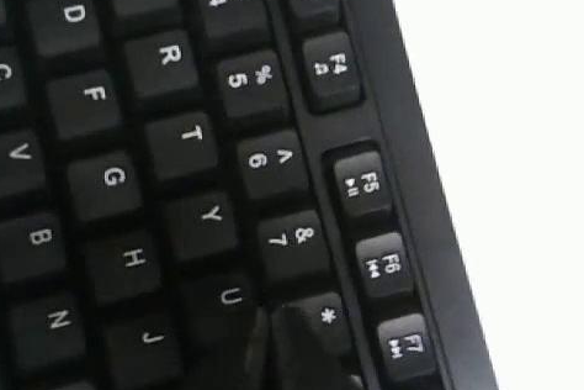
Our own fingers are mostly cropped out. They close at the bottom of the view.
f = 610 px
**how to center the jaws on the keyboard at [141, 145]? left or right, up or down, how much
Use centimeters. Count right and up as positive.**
-2.9, +4.0

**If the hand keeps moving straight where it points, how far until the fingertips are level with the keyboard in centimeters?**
3.4

